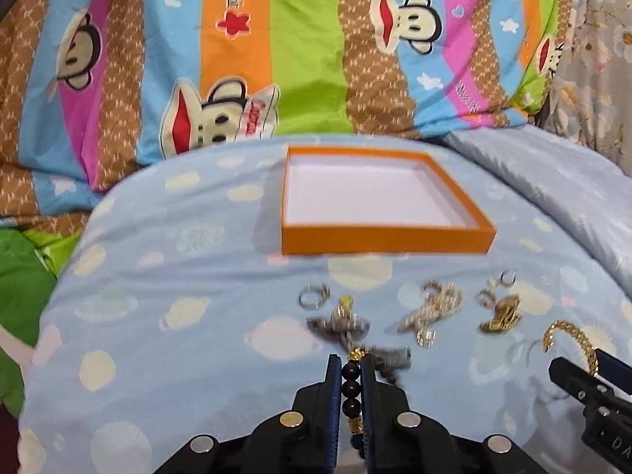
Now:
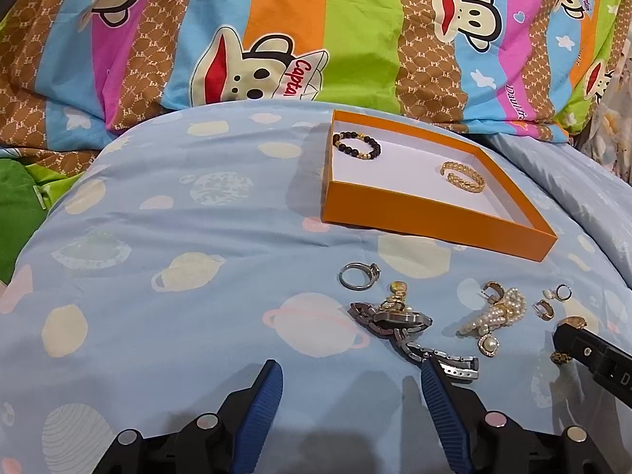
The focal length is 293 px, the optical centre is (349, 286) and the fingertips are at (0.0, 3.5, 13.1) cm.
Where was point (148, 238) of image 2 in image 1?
[149, 290]
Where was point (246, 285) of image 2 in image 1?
[228, 316]
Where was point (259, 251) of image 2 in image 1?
[235, 288]
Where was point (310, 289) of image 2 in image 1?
[276, 312]
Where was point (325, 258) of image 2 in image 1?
[287, 286]
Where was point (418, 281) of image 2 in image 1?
[363, 292]
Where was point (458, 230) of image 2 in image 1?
[400, 242]
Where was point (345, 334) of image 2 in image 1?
[304, 343]
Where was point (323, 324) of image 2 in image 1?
[288, 338]
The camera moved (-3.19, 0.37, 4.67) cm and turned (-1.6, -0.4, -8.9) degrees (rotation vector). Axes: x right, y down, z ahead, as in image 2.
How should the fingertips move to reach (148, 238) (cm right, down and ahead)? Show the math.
Match in image 1: (149, 290)
Lens distortion: too large to triangulate
Depth by eye ≈ 15.9 cm
Right of the camera ≈ -13.3 cm
Down from the camera ≈ -3.2 cm
Offset = (right, down, depth) − fingertips = (-13.3, -3.2, 15.9) − (0.0, 3.5, 13.1) = (-13.3, -6.7, 2.8) cm
Between the fingers? no
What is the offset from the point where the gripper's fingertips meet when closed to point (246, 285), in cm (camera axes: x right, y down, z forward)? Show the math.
Match in image 1: (228, 316)
Lens distortion: too large to triangulate
Depth by eye ≈ 15.3 cm
Right of the camera ≈ -5.6 cm
Down from the camera ≈ -0.1 cm
Offset = (right, down, depth) − fingertips = (-5.6, -0.1, 15.3) − (0.0, 3.5, 13.1) = (-5.6, -3.6, 2.2) cm
Between the fingers? no
